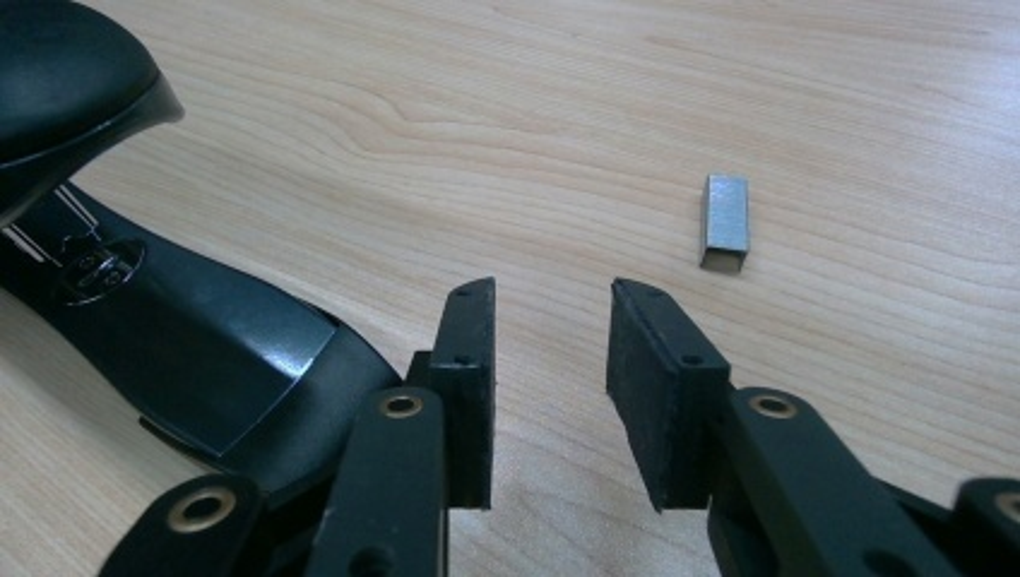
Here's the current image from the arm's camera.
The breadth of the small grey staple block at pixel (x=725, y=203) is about 1.3 cm.
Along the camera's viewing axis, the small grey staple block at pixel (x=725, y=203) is 17.1 cm out.
